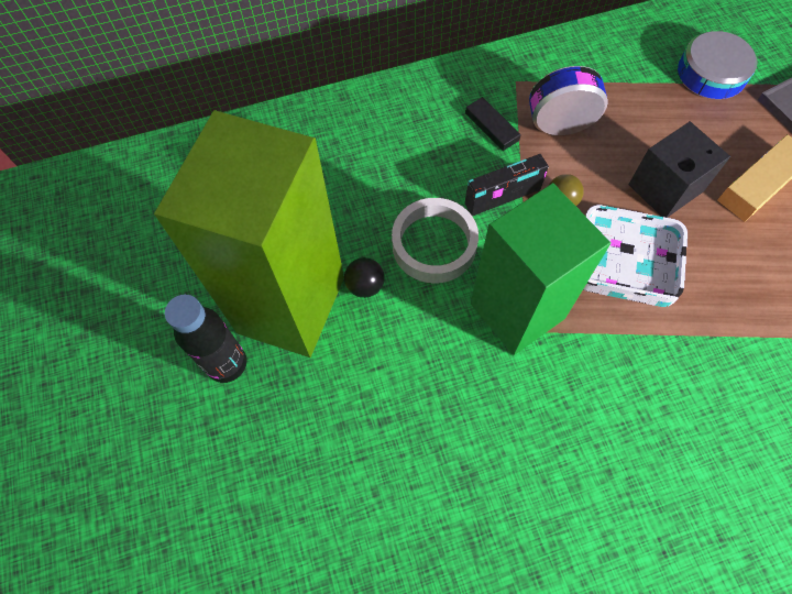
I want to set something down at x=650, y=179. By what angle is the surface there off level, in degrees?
90
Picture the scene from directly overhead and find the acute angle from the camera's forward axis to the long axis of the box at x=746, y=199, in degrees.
51
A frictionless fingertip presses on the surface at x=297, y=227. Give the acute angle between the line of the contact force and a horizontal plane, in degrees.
0
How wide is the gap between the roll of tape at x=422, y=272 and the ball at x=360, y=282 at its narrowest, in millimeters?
23
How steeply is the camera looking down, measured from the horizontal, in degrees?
66
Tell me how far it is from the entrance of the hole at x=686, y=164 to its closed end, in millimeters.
12
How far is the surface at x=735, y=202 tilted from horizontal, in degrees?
90
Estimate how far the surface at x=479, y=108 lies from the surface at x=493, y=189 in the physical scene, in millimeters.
140
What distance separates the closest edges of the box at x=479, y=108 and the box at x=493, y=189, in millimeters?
48
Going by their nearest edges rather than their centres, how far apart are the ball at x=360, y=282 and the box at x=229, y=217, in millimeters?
4
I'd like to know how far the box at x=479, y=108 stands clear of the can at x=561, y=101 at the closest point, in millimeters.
19
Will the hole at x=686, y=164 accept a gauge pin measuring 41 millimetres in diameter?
No
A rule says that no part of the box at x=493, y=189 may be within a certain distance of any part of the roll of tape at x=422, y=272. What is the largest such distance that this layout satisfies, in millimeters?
10
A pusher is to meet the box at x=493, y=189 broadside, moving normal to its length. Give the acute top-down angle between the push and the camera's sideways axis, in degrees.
69
